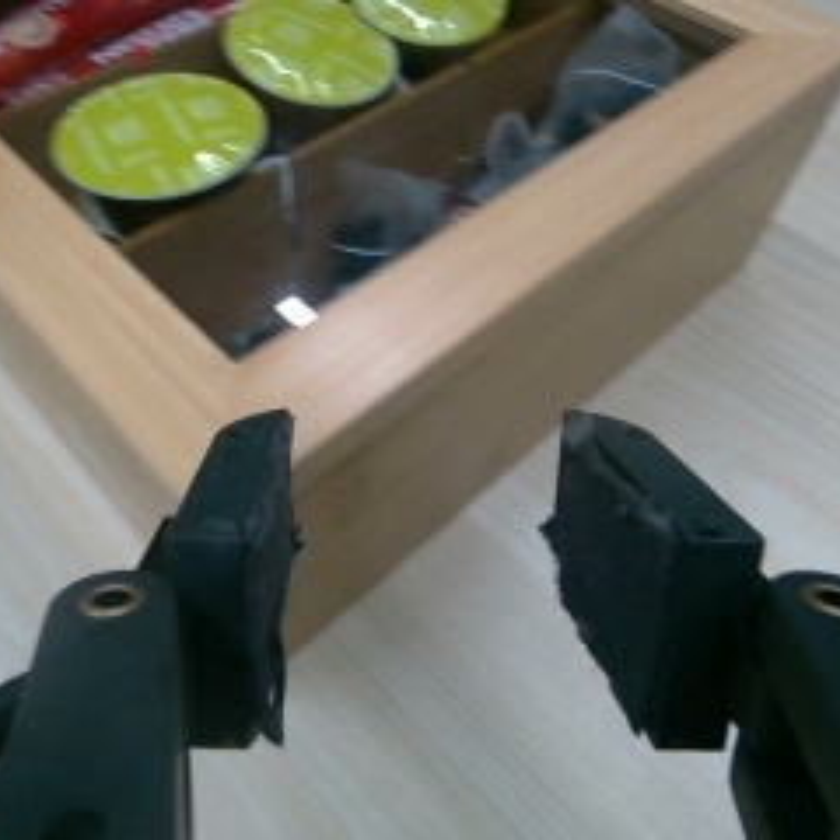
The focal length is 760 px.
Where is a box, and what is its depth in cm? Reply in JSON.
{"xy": [428, 376], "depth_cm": 14.7}
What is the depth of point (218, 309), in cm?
21.2
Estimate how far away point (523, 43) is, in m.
0.232
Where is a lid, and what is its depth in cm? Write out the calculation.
Location: (162, 134)
Edge pixels: (54, 138), (264, 138)
Apparent span = 264 - 54 = 210 px
Physical span: about 5.4 cm
Depth = focal length * physical span / apparent span = 760 * 5.4 / 210 = 19.5 cm
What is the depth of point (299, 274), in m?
0.226
